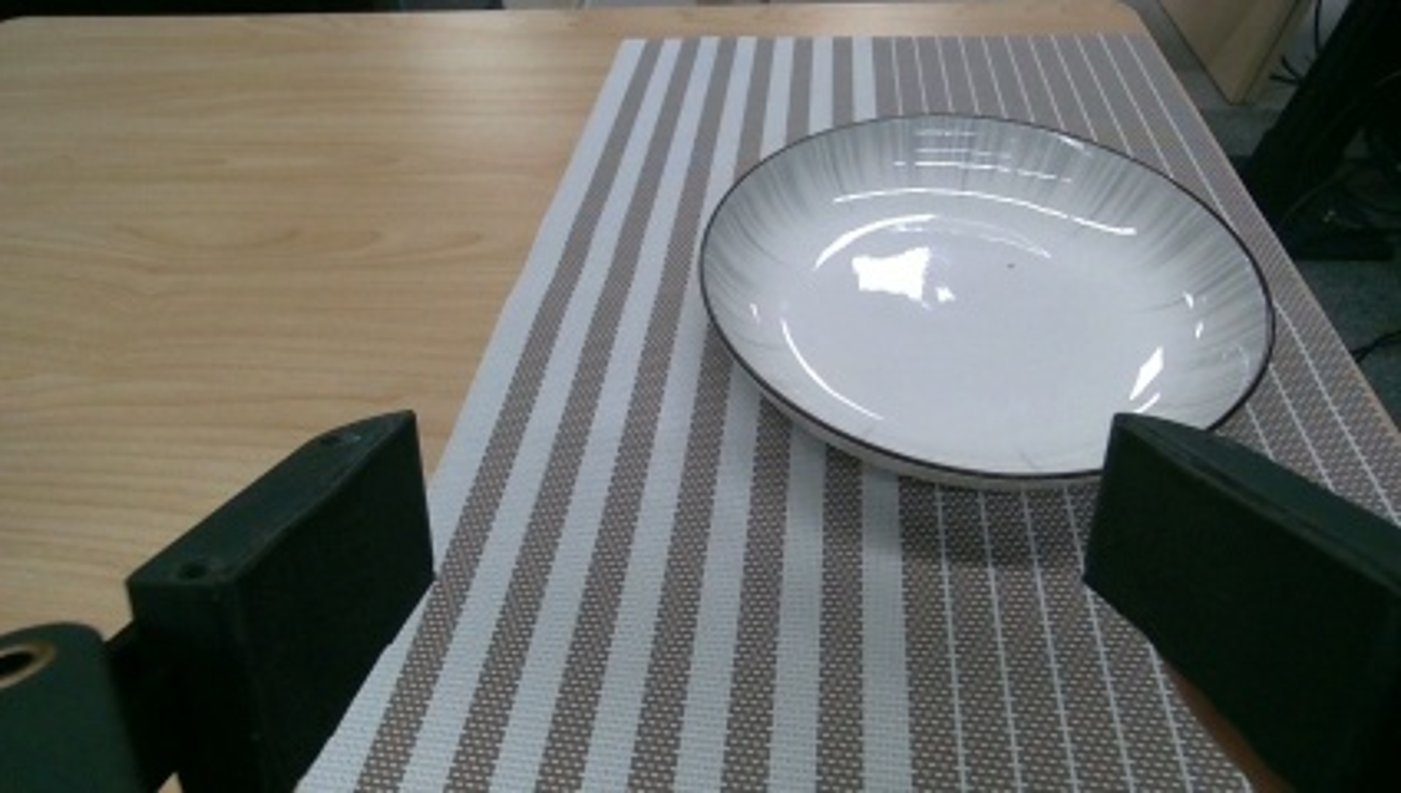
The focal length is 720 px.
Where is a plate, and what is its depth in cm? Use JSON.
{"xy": [986, 295], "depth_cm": 26.7}
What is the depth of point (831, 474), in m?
0.229
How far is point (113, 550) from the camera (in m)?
0.229
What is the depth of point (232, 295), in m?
0.309
